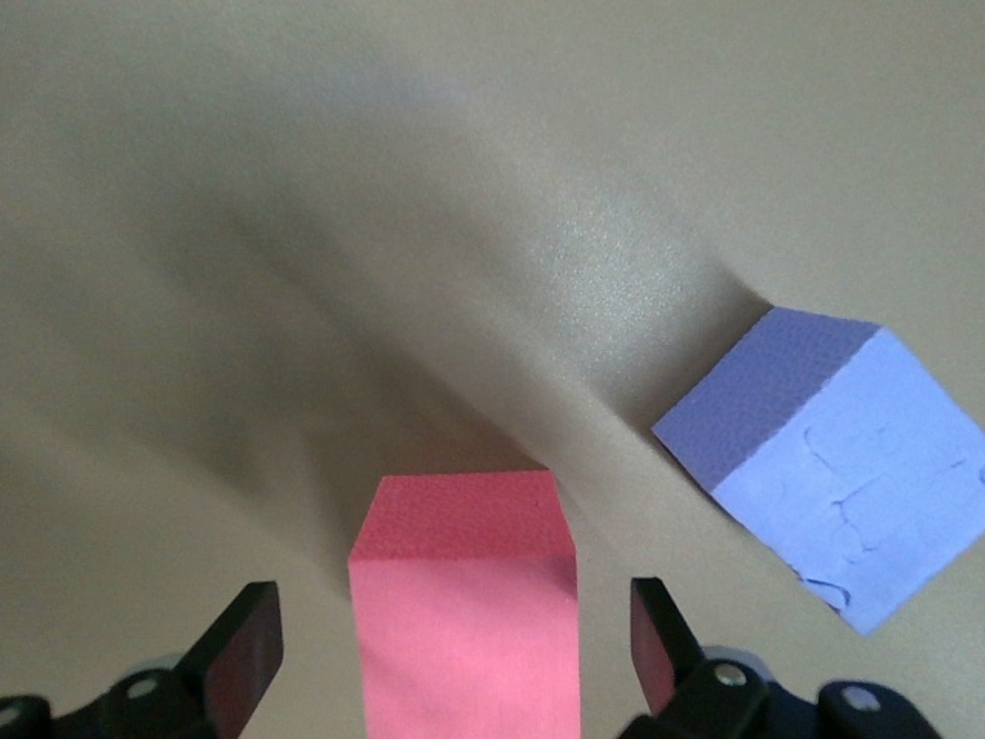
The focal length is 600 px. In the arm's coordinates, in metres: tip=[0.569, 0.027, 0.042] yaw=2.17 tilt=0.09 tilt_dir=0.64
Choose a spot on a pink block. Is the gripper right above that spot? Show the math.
Pink block: at (464, 581)
Spot straight below the gripper: (456, 588)
Offset right in the image ≈ 0.002 m
Offset up in the image ≈ 0.007 m
Image right, in the arm's axes = (cos(yaw), sin(yaw)) = (cos(2.17), sin(2.17)) = (-0.564, 0.826)
Image up, in the arm's axes = (-sin(yaw), cos(yaw)) = (-0.826, -0.564)
Move = offset right * image right + offset up * image up = 0.002 * (-0.564, 0.826) + 0.007 * (-0.826, -0.564) = (-0.007, -0.002) m
New position = tip + move = (0.569, 0.027) + (-0.007, -0.002) = (0.562, 0.025) m
Length of the move = sqrt((-0.007)^2 + (-0.002)^2) = 0.007 m
Lined up (within 0.02 m)? 0.007 < 0.02, so yes
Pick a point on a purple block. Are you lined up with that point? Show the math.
Purple block: at (819, 431)
Spot straight below the gripper: (456, 588)
Offset right in the image ≈ 0.091 m
Offset up in the image ≈ 0.047 m
Image right, in the arm's axes = (cos(yaw), sin(yaw)) = (cos(2.17), sin(2.17)) = (-0.564, 0.826)
Image up, in the arm's axes = (-sin(yaw), cos(yaw)) = (-0.826, -0.564)
Move = offset right * image right + offset up * image up = 0.091 * (-0.564, 0.826) + 0.047 * (-0.826, -0.564) = (-0.090, 0.049) m
New position = tip + move = (0.569, 0.027) + (-0.090, 0.049) = (0.479, 0.076) m
Length of the move = sqrt((-0.090)^2 + 0.049^2) = 0.102 m
Lined up (within 0.02 m)? 0.102 >= 0.02, so no
